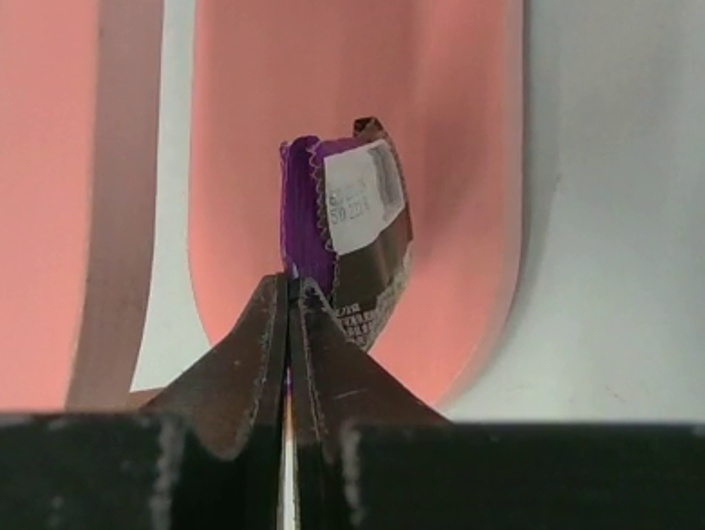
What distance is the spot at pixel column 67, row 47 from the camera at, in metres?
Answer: 0.130 m.
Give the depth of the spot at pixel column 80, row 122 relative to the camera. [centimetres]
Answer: 12.7 cm.
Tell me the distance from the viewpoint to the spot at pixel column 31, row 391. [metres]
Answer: 0.137 m.
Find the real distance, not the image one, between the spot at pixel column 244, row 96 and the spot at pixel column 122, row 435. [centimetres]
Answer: 31.8 cm.
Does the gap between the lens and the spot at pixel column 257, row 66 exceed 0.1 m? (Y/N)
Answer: Y.
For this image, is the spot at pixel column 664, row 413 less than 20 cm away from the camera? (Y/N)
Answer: N.
